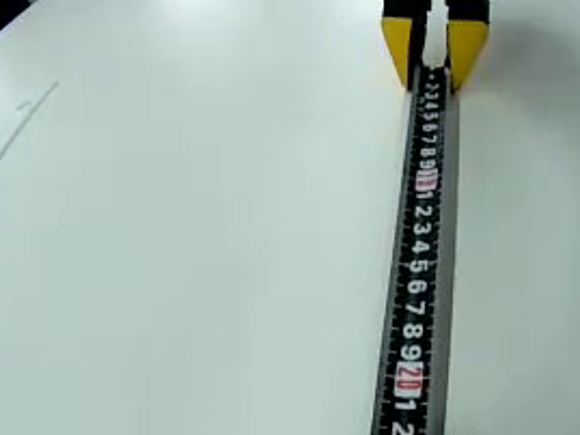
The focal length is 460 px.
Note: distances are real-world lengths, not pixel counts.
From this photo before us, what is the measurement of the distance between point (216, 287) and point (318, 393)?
7.7 cm

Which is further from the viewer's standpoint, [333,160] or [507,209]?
[333,160]

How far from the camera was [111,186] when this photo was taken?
1.010ft

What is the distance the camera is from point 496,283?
188mm

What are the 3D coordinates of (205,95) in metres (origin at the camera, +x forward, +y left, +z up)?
(0.350, 0.068, 0.098)

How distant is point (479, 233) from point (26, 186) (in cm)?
35.7

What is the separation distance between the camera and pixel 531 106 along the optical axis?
0.262 m

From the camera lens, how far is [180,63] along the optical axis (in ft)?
1.338

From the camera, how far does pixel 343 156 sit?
263mm

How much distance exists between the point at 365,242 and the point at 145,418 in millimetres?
134

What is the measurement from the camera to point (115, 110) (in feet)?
1.257

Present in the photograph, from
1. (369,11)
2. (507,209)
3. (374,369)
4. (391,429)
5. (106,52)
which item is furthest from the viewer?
(106,52)

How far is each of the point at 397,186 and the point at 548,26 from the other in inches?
9.54

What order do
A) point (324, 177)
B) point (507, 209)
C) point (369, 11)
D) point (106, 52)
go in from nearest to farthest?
point (507, 209)
point (324, 177)
point (369, 11)
point (106, 52)

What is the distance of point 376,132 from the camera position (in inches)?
10.67

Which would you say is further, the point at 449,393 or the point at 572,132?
the point at 572,132

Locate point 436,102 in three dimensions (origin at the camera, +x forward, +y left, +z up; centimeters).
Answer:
(26.4, -8.4, 7.4)

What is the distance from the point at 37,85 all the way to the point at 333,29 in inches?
15.43

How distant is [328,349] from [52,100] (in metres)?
0.447

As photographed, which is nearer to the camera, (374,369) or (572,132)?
(374,369)

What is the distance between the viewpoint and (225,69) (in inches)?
14.64

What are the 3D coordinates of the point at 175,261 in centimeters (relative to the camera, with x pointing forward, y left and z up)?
(24.3, 6.2, -2.1)

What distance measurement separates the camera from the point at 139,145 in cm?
33.1
